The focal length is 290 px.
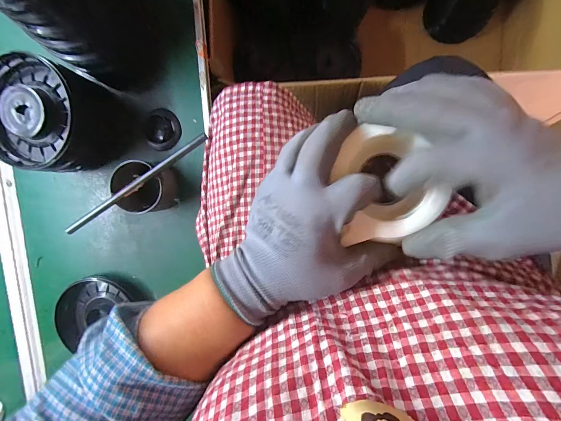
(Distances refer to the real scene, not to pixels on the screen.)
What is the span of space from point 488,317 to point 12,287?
63.1cm

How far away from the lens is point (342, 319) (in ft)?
0.699

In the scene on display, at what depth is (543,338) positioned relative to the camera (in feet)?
0.483

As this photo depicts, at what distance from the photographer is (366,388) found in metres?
0.155

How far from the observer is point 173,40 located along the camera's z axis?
1.351ft

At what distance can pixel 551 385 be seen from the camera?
13.0 centimetres

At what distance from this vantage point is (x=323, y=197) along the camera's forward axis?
19.9 centimetres

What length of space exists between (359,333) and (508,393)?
0.082m

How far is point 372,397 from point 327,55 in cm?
65.8

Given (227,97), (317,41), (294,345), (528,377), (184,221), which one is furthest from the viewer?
(317,41)

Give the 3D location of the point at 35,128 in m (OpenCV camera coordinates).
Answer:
(-0.309, -0.103, 0.364)

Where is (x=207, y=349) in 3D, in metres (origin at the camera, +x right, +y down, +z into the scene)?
(-0.055, 0.104, 0.215)

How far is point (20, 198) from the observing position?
464 mm

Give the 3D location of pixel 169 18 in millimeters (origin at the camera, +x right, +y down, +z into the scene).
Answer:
(-156, -268, 404)

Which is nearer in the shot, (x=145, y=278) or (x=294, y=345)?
(x=294, y=345)

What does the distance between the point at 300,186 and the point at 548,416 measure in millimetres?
167

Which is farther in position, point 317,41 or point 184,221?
point 317,41

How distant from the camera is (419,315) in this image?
186mm

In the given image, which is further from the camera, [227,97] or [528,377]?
[227,97]

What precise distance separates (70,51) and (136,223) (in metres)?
0.247

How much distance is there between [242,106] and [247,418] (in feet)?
1.030

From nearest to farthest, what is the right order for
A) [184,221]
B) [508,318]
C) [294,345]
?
[508,318] → [294,345] → [184,221]

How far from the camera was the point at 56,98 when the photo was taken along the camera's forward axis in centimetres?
37.4
